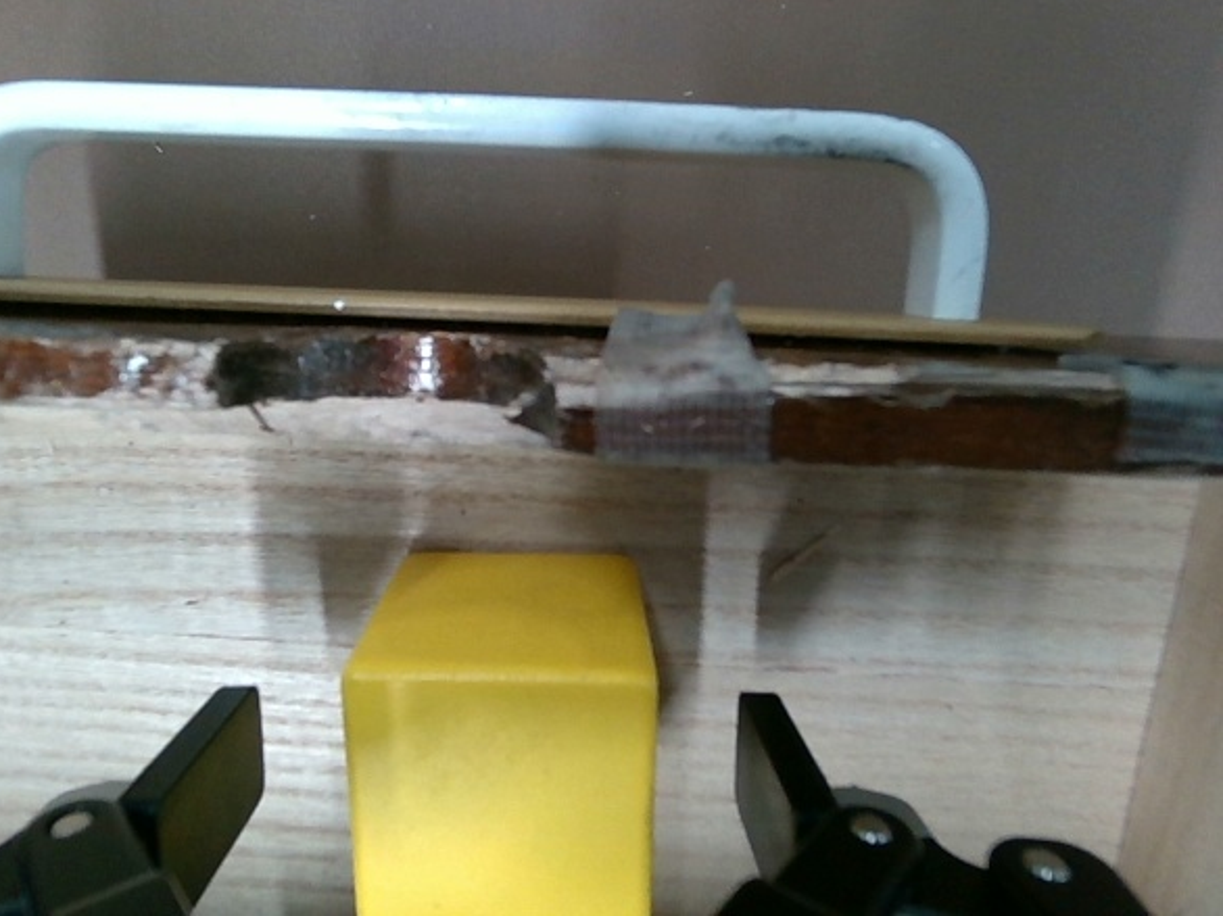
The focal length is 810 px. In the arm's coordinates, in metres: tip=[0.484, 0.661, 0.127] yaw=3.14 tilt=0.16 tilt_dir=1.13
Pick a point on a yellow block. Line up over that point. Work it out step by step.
Yellow block: pixel (501, 727)
Going straight down, the gripper lands at: (506, 712)
Error right in the image ≈ 0.004 m
Error up in the image ≈ 0.020 m
Image right, in the arm's axes = (cos(yaw), sin(yaw)) = (cos(3.14), sin(3.14)) = (-1.000, 0.002)
Image up, in the arm's axes = (-sin(yaw), cos(yaw)) = (-0.002, -1.000)
Move = error right × image right + error up × image up = 0.004 × (-1.000, 0.002) + 0.020 × (-0.002, -1.000) = (-0.004, -0.020) m
Goal = tip + move = (0.484, 0.661) + (-0.004, -0.020) = (0.480, 0.641) m
Distance to move = √((-0.004)² + (-0.020)²) = 0.02040 m
Lined up before the move (within 0.02 m)? 0.02040 ≥ 0.02, so no
